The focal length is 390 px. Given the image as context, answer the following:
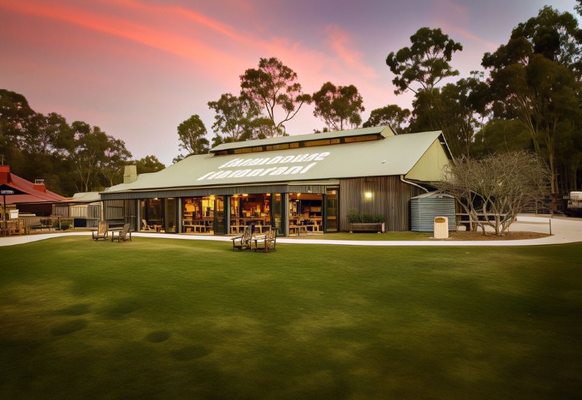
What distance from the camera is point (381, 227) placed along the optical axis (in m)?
23.4

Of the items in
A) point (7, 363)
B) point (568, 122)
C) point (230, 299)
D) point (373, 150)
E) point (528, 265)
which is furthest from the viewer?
point (568, 122)

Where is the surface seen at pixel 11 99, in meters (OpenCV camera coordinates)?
(-49.97, -18.03, 70.38)

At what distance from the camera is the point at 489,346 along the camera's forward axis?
212 inches

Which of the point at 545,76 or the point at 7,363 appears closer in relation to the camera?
the point at 7,363

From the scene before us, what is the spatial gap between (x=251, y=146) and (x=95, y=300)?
1099 inches

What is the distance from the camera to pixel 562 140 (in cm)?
4053

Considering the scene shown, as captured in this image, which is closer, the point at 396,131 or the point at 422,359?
the point at 422,359

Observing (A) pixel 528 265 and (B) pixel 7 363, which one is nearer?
(B) pixel 7 363

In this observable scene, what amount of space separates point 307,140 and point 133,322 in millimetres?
27029

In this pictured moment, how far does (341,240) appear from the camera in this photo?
19.0 m

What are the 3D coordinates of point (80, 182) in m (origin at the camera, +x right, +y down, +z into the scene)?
(-39.67, -3.25, 74.19)

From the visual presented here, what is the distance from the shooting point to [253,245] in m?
16.3

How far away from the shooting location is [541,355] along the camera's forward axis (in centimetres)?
508

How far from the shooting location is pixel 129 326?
622 centimetres

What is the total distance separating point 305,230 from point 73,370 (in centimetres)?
2005

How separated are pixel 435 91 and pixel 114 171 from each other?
5935 centimetres

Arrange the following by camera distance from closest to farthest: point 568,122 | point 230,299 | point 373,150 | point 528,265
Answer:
1. point 230,299
2. point 528,265
3. point 373,150
4. point 568,122

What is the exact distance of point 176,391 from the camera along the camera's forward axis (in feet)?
13.6

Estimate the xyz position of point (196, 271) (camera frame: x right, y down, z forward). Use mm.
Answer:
(-2537, 1933, 10602)

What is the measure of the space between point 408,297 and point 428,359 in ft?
10.2

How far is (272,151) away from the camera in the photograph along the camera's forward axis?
109ft

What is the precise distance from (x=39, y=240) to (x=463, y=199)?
89.9 feet
